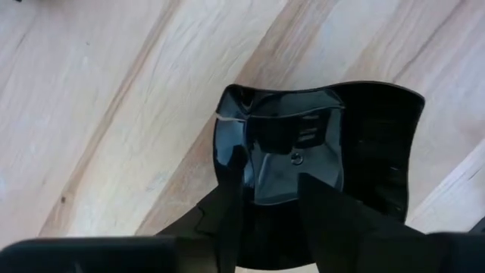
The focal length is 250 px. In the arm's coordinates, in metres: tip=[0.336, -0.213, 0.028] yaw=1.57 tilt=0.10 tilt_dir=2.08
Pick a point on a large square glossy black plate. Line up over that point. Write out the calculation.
Large square glossy black plate: pixel (318, 144)
Where the gripper would land: (267, 182)
Gap right in the picture ≈ 0.022 m
Gap up in the picture ≈ 0.016 m
Picture right, in the arm's axes = (cos(yaw), sin(yaw)) = (cos(1.57), sin(1.57)) = (0.001, 1.000)
Picture up, in the arm's axes = (-sin(yaw), cos(yaw)) = (-1.000, 0.001)
Move = gap right * picture right + gap up * picture up = 0.022 * (0.001, 1.000) + 0.016 * (-1.000, 0.001) = (-0.016, 0.022) m
New position = tip + move = (0.336, -0.213) + (-0.016, 0.022) = (0.320, -0.191) m
Distance to move = sqrt((-0.016)^2 + 0.022^2) = 0.027 m
Already lined up (within 0.02 m)? 0.027 >= 0.02, so no
